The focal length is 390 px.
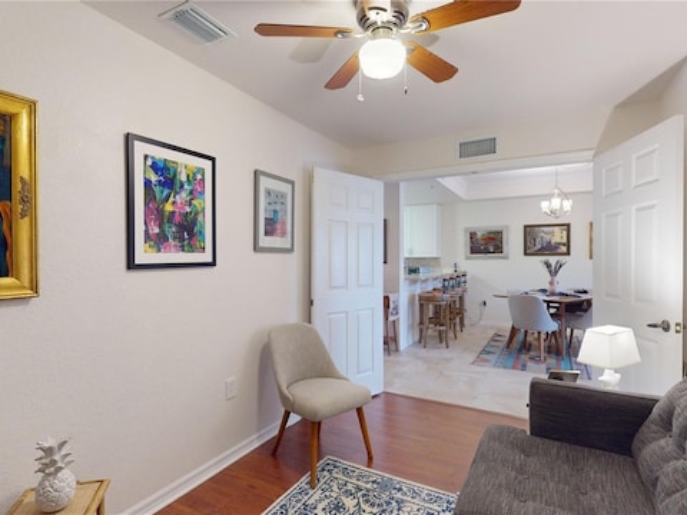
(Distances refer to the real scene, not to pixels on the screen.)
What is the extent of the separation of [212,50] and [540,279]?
6.63 meters

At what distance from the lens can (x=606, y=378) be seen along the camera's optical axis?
6.97 ft

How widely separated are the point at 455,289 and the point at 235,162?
502cm

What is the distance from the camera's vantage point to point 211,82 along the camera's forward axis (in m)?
2.31

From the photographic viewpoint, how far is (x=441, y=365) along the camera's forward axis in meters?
4.67

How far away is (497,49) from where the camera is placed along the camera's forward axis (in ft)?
6.89

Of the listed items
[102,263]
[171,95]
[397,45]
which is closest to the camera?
[397,45]

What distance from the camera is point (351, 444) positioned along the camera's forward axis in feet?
8.80

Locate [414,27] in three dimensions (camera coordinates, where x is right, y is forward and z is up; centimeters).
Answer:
(27, 152, 89)

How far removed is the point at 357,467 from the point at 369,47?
2.26 meters

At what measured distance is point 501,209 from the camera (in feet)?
23.9

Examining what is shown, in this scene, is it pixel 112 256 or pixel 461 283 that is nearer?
pixel 112 256

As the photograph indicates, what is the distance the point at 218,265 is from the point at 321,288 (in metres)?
1.04

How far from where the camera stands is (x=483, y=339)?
19.9 ft

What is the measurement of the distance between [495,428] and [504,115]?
7.48 ft

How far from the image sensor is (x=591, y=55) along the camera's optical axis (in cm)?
220

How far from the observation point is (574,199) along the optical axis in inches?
263

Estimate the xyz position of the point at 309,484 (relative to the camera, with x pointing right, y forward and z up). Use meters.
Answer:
(-0.20, 2.19, -1.28)

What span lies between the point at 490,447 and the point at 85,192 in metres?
2.12

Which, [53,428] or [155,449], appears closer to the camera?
[53,428]

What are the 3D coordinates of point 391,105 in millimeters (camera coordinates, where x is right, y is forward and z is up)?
(335, 2817, 1094)

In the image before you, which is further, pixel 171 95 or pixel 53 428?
pixel 171 95

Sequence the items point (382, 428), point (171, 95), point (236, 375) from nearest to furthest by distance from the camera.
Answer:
point (171, 95) < point (236, 375) < point (382, 428)
